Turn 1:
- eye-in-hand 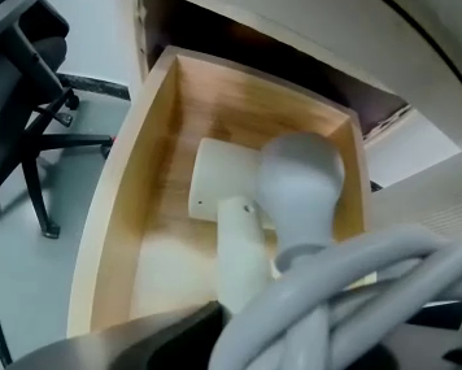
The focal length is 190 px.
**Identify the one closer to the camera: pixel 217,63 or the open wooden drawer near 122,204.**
The open wooden drawer near 122,204 is closer to the camera.

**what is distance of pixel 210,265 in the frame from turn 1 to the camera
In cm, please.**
20.1 cm.

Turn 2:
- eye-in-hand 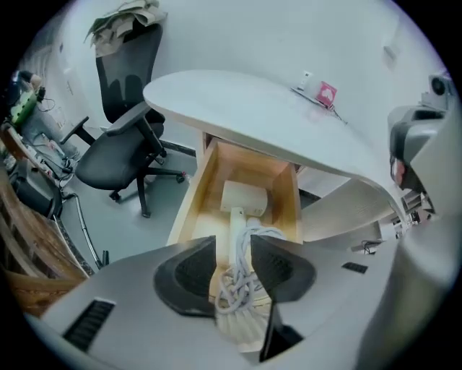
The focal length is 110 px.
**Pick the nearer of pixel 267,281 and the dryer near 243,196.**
Pixel 267,281, it seems.

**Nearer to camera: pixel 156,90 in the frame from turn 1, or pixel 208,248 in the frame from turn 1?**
It's pixel 156,90 in the frame from turn 1.

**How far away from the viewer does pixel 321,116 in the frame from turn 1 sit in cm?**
Pixel 321,116 in the frame from turn 1 sits about 20.6 cm away.

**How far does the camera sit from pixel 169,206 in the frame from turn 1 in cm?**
21.4 cm.

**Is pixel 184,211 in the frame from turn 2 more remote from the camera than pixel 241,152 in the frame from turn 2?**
no

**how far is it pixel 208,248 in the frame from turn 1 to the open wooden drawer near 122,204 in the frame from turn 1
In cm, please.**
Just about 11.1 cm.

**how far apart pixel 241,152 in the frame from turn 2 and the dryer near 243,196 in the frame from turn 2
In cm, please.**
Around 11.5 cm, point to point.

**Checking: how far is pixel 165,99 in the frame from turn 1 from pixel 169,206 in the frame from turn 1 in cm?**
Looks like 11.2 cm.

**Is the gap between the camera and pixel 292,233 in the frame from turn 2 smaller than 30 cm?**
yes

